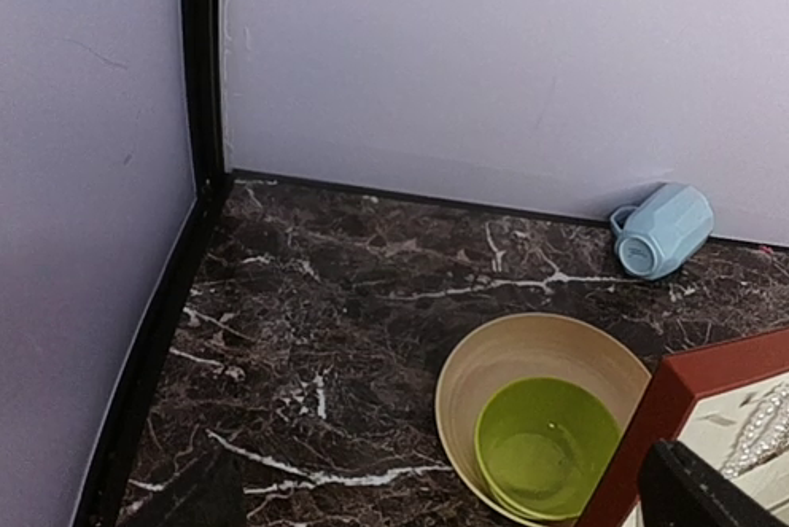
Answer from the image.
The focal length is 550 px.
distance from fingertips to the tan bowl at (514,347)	38cm
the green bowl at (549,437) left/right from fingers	right by 9cm
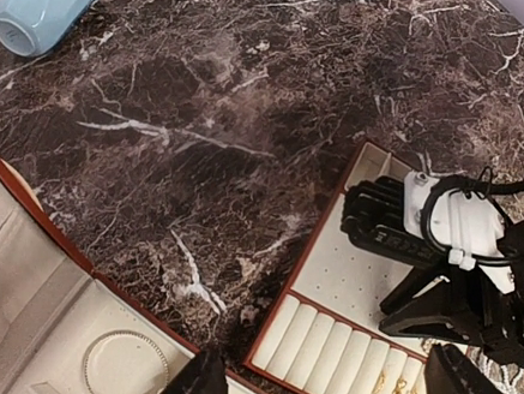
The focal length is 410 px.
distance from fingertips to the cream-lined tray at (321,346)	18cm
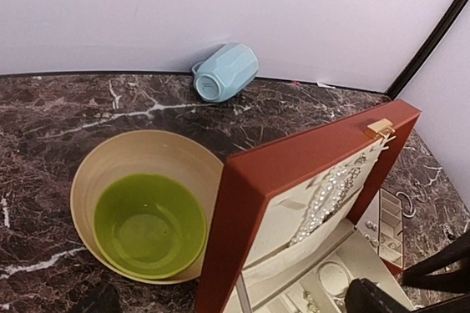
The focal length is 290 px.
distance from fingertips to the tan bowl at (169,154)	29cm
